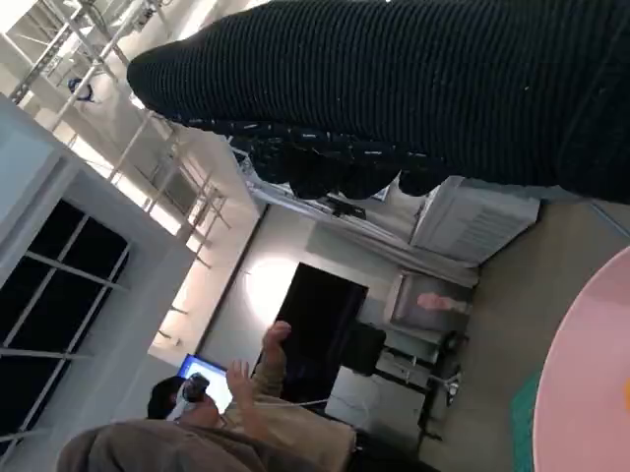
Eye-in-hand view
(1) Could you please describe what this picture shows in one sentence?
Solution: It is a tilted view of an indoor workspace, with a dark ribbed glove or gripper cover across the top, part of a pink round object at the right edge, and a person with raised hands wearing something over their face near a lit screen.
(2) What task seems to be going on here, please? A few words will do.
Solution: Possibly operating a robot using a headset.
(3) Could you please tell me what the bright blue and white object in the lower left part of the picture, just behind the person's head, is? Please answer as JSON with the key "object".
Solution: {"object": "lit screen"}
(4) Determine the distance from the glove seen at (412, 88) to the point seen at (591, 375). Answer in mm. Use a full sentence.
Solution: The vector from the glove seen at (412, 88) to the point seen at (591, 375) has a length of 272 mm.
